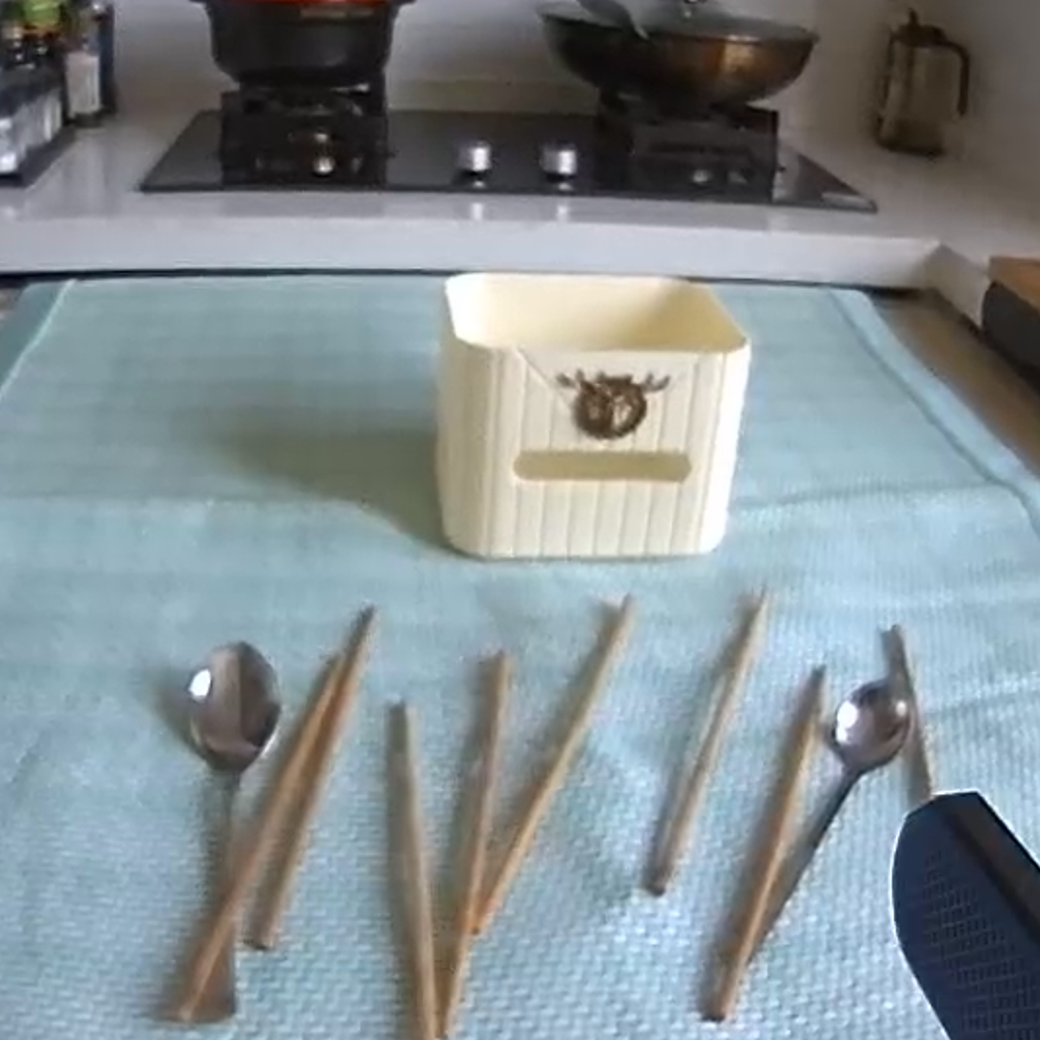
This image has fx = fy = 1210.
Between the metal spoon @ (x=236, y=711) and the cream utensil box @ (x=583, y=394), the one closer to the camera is the metal spoon.
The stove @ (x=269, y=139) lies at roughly 1272 mm from the camera.
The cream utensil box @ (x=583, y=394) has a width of 163 mm.
